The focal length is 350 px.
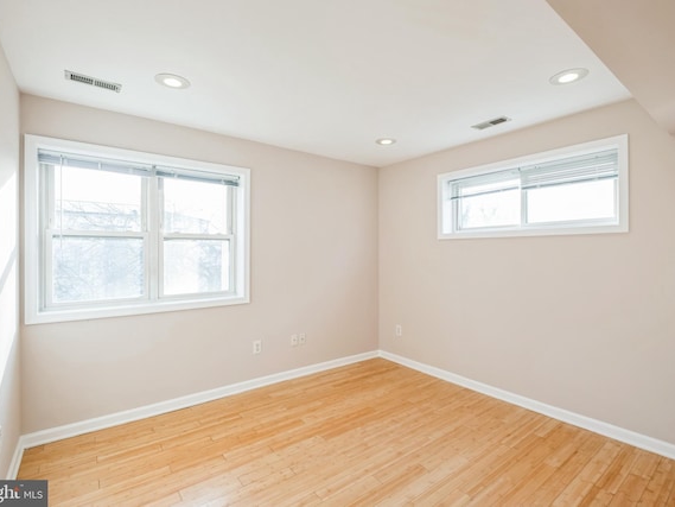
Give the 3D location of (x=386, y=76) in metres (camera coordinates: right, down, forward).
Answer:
(0.31, -1.12, 2.20)

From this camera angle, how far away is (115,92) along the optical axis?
246 centimetres

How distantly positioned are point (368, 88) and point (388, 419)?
2.54 metres

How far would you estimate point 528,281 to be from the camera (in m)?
3.06

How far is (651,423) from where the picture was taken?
94.0 inches

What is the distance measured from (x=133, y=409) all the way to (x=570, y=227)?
386cm

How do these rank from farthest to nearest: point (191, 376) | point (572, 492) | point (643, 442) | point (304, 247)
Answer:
point (304, 247)
point (191, 376)
point (643, 442)
point (572, 492)

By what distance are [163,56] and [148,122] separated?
3.74 feet

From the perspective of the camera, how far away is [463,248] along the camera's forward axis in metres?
3.59

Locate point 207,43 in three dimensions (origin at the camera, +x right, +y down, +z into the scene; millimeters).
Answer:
(-691, -1114, 1872)

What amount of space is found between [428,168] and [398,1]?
2.52 metres

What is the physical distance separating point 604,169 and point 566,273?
85 centimetres

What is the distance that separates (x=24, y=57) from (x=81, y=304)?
1.71m

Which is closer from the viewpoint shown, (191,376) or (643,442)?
(643,442)

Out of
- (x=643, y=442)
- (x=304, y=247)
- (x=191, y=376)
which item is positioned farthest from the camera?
(x=304, y=247)

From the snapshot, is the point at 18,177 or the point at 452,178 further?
the point at 452,178

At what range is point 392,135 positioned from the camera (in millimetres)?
3321

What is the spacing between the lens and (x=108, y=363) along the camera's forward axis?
2793mm

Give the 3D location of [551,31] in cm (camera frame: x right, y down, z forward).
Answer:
(106, -110, 171)

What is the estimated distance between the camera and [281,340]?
12.3 feet

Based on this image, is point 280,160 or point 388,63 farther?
point 280,160

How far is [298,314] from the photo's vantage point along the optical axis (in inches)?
153

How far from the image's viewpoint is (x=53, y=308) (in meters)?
2.69
